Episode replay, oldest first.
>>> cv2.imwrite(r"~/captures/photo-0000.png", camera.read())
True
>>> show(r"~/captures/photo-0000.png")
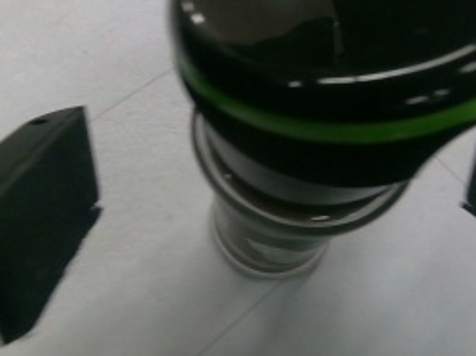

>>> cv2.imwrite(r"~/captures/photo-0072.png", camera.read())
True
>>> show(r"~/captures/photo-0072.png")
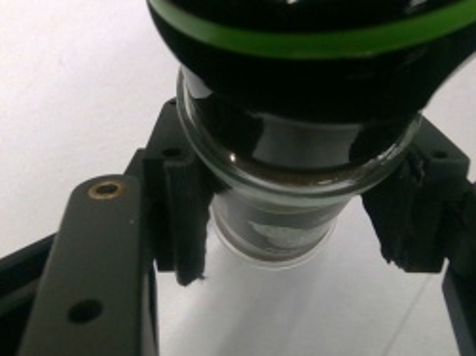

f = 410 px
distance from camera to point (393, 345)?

6.0 in

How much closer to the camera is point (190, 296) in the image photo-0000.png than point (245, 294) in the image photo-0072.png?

0.9 in

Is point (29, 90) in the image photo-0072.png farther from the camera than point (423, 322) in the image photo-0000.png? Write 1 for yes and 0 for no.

1

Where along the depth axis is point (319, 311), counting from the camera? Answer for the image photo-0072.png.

6.2 in

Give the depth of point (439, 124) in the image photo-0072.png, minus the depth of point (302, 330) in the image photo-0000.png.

2.2 in

